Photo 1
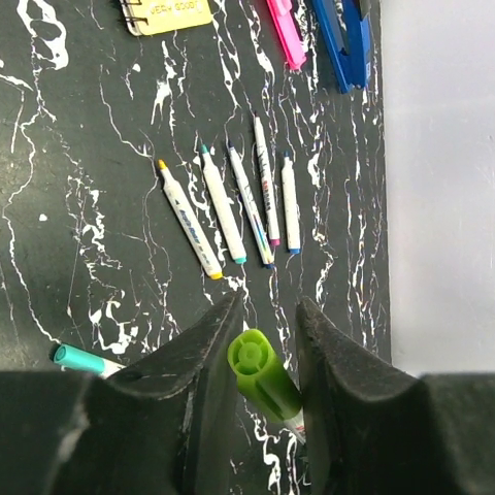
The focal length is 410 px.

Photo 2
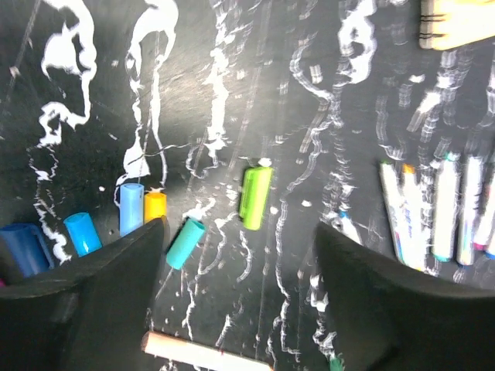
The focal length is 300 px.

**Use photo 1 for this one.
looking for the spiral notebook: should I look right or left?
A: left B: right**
A

